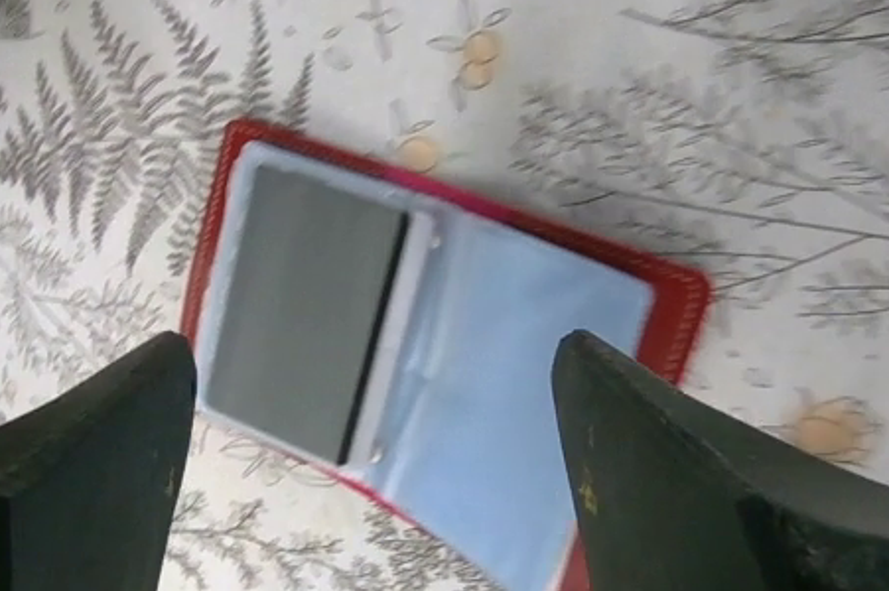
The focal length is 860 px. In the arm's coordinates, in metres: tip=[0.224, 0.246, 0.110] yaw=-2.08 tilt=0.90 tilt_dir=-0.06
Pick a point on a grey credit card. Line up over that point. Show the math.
Grey credit card: at (318, 247)
Where the gripper would land: (539, 286)
Offset right in the image ≈ -0.071 m
Offset up in the image ≈ 0.008 m
Image right, in the arm's axes = (cos(yaw), sin(yaw)) = (cos(-2.08), sin(-2.08)) = (-0.487, -0.873)
Image up, in the arm's axes = (-sin(yaw), cos(yaw)) = (0.873, -0.487)
Move = offset right · image right + offset up · image up = -0.071 · (-0.487, -0.873) + 0.008 · (0.873, -0.487) = (0.042, 0.058) m
Goal = tip + move = (0.224, 0.246) + (0.042, 0.058) = (0.266, 0.304) m
Distance to move = √(0.042² + 0.058²) = 0.072 m
Lined up before moving (within 0.02 m)? 0.072 ≥ 0.02, so no
